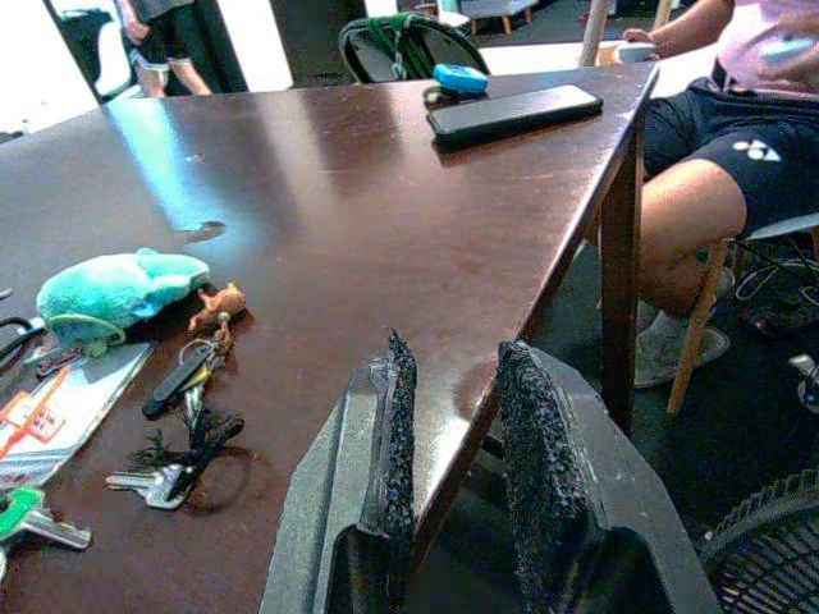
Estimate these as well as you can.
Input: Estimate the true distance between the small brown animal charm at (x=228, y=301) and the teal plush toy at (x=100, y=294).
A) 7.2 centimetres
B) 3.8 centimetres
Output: A) 7.2 centimetres
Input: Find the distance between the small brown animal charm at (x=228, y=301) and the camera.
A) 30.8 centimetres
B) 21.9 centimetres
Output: A) 30.8 centimetres
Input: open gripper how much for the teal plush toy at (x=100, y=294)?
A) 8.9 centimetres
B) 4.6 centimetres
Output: B) 4.6 centimetres
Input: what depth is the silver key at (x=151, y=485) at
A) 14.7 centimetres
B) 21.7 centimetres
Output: B) 21.7 centimetres
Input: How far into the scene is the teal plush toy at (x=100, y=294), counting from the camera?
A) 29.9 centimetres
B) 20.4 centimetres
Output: A) 29.9 centimetres
